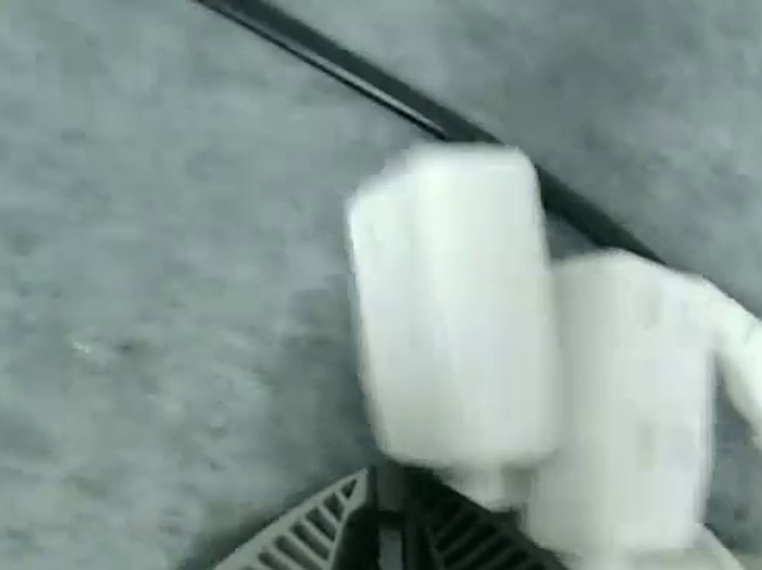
A grasp on the white socket block at x=624, y=483 requires a jaw opening of about 0.03 m.
Tip to tip, the white socket block at x=624, y=483 measures about 0.05 m.
The range from the camera to the white socket block at x=624, y=483 is 0.12 m.
